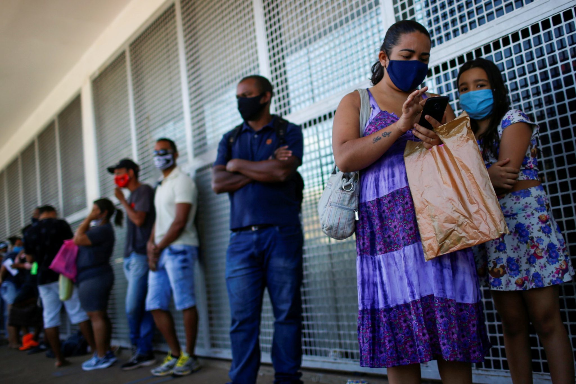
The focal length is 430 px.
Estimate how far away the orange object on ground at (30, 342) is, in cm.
646.5
